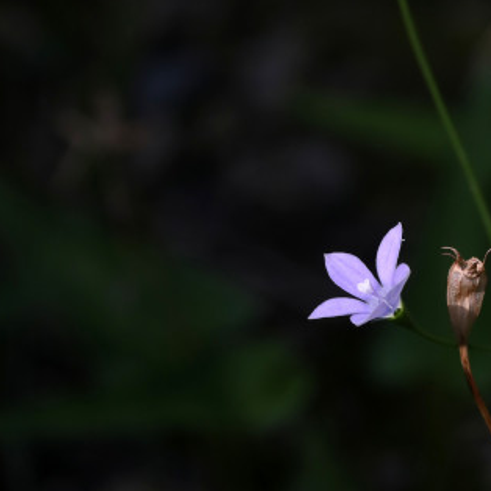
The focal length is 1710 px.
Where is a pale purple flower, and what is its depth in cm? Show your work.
Pixel: (366, 283)
Edge pixels: (310, 316), (402, 240)
Apparent size = √((402 − 310)² + (316 − 240)²) = 119 px
Real size ≈ 1.2 cm
Depth = focal length × real size / apparent size = 1710 × 1.2 / 119 = 17.2 cm
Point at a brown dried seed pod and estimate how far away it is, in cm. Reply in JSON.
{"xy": [465, 291], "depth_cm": 18.4}
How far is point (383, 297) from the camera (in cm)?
17.5
